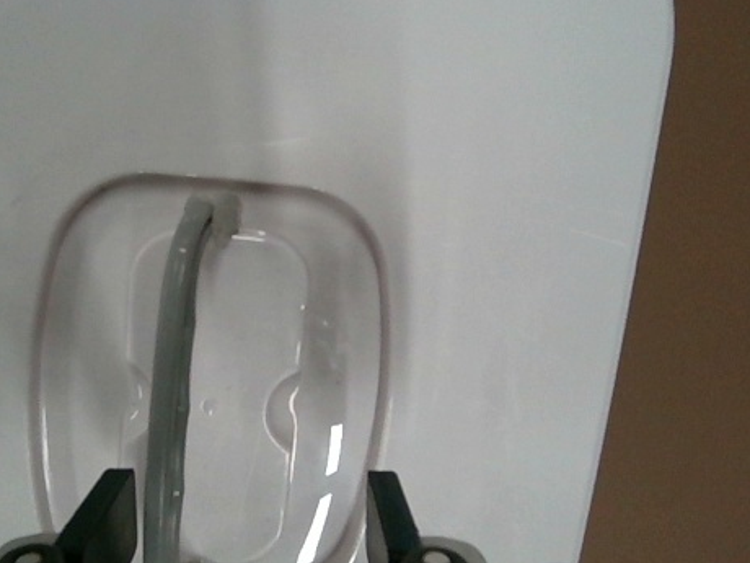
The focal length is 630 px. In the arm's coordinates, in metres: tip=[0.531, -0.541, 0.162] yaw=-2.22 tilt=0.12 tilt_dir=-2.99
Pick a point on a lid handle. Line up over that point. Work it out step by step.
Lid handle: pixel (173, 425)
Where the gripper would land: (247, 486)
Gap right in the image ≈ -0.019 m
Gap up in the image ≈ 0.023 m
Image right, in the arm's axes = (cos(yaw), sin(yaw)) = (cos(-2.22), sin(-2.22)) = (-0.605, -0.797)
Image up, in the arm's axes = (-sin(yaw), cos(yaw)) = (0.797, -0.605)
Move = gap right × image right + gap up × image up = -0.019 × (-0.605, -0.797) + 0.023 × (0.797, -0.605) = (0.030, 0.001) m
Target = tip + move = (0.531, -0.541) + (0.030, 0.001) = (0.561, -0.540) m
Length of the move = √(0.030² + 0.001²) = 0.030 m
Already lined up (within 0.02 m)? 0.030 ≥ 0.02, so no
